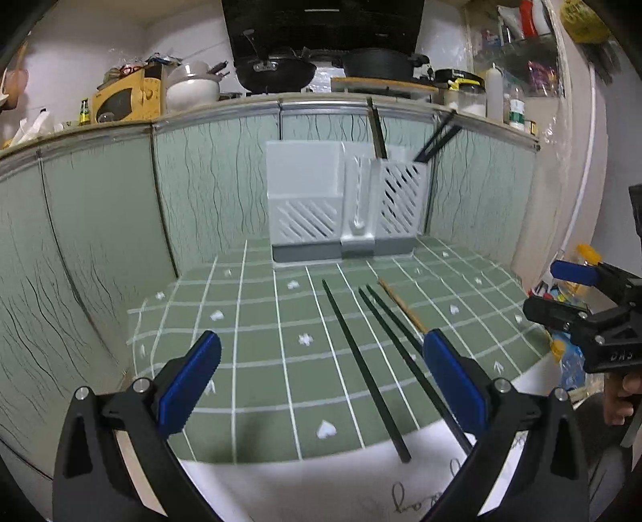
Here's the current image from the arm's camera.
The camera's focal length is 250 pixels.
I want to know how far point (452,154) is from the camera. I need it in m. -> About 0.602 metres.
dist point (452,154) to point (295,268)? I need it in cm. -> That's roughly 59.1 centimetres.
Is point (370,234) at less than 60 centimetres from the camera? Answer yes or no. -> Yes.
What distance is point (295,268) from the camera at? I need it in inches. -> I'd estimate 14.5 inches.
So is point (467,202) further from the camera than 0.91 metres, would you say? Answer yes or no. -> No.
